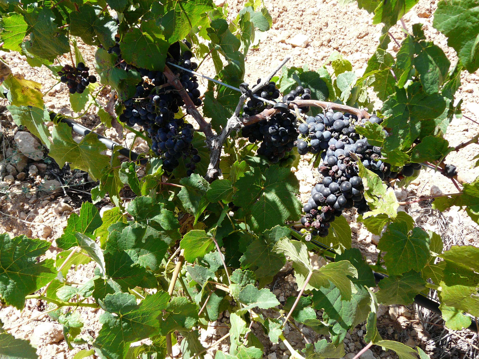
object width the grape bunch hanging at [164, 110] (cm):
13.6
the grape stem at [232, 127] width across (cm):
2.3
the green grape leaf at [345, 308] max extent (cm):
13.6
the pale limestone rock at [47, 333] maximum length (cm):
5.9
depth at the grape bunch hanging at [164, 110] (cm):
62.4
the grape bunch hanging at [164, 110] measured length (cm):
20.4
